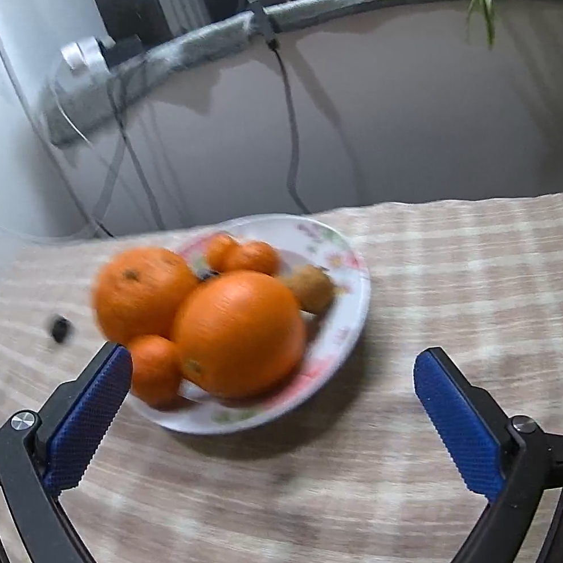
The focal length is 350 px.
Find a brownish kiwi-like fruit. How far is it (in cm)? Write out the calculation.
Position in the image: (311, 289)
Endpoints: (297, 269), (327, 308)
Size in pixels = sqrt((327 - 297)^2 + (308 - 269)^2) = 49 px
Physical size ≈ 3.1 cm
Distance = focal length * physical size / size in pixels = 350 * 3.1 / 49 = 22.1 cm
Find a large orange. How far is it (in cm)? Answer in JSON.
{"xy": [240, 334], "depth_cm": 16.4}
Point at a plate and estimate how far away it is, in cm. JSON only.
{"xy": [348, 255], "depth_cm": 23.0}
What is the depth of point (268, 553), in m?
0.123
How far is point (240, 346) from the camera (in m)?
0.162
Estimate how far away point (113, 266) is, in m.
0.214
